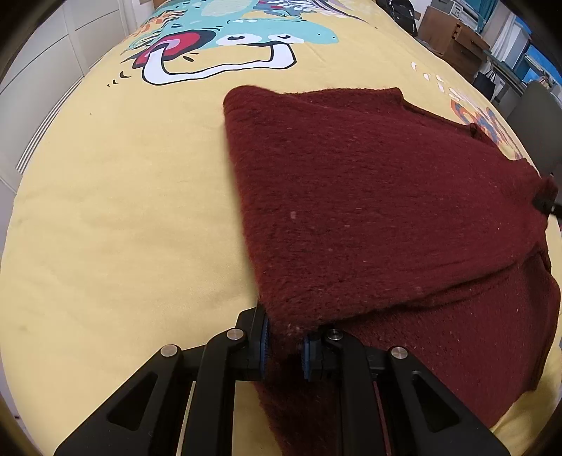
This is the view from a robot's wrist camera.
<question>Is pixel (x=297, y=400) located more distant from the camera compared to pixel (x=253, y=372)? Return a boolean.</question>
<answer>true</answer>
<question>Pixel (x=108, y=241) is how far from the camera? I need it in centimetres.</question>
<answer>12.8</answer>
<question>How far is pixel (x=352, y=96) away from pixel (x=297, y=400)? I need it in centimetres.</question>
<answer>24.0</answer>
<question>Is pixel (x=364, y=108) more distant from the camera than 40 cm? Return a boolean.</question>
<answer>false</answer>
